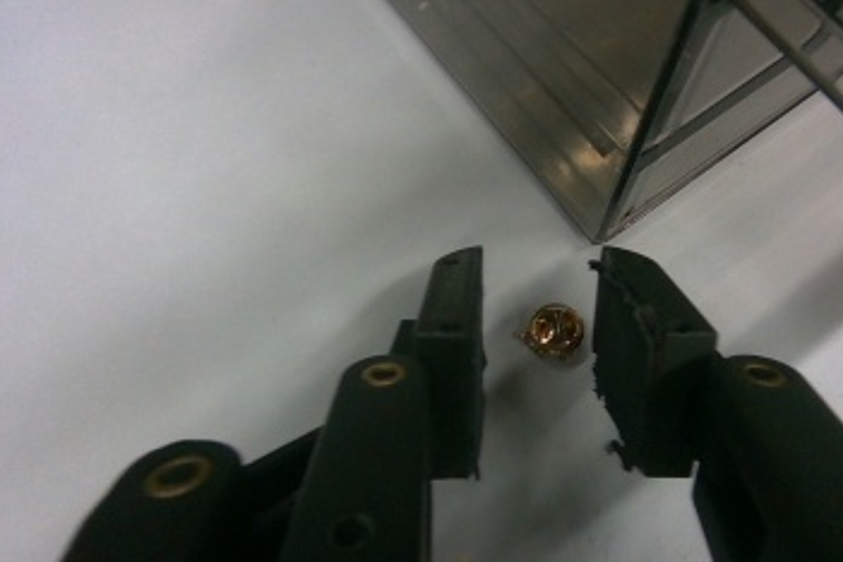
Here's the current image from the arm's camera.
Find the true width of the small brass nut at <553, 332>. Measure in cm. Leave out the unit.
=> 1.2
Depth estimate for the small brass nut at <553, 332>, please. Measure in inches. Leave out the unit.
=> 4.3
